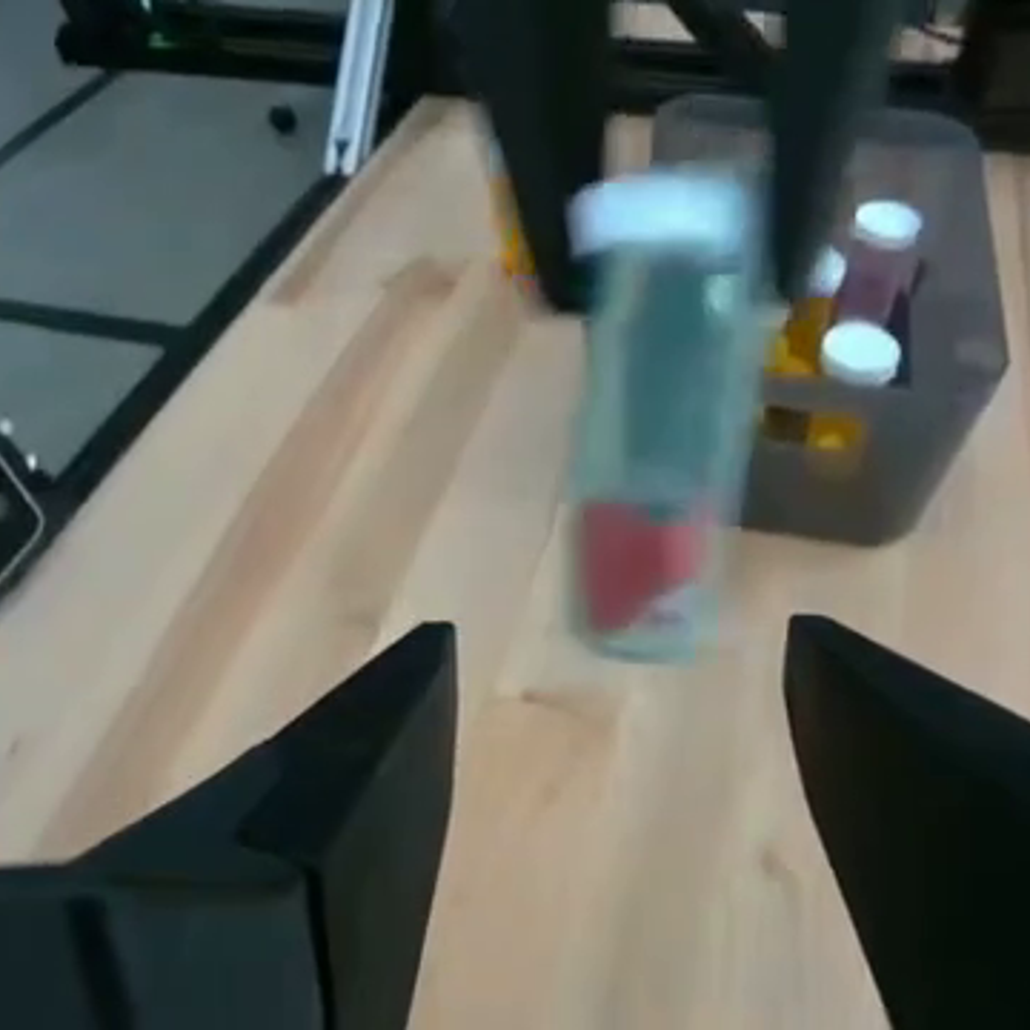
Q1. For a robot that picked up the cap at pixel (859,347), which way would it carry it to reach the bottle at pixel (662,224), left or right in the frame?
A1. Left.

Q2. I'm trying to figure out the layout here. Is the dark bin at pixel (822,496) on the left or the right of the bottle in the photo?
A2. Right.

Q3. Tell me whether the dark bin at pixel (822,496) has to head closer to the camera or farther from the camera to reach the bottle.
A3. Closer.

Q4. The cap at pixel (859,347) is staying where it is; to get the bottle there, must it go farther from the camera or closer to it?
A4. Farther.

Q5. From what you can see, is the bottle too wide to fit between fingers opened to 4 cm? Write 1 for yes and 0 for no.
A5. 0

